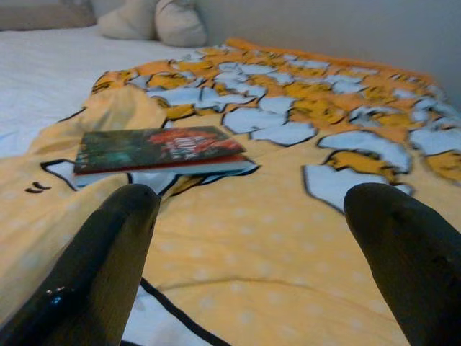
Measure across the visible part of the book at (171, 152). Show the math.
Actual size ≈ 19.5 cm
Edges: (74, 160), (242, 147)
Size in pixels = sqrt((242 - 74)^2 + (160 - 147)^2) = 169 px
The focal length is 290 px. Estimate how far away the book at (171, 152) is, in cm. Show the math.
Distance from the camera = focal length * actual size / size in pixels = 290 * 19.5 / 169 = 33.5 cm
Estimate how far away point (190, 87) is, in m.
0.67
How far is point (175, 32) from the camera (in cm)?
113.1
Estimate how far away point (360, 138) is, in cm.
48.5
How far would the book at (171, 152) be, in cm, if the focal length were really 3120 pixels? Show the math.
Distance from the camera = focal length * actual size / size in pixels = 3120 * 19.5 / 169 = 360.0 cm
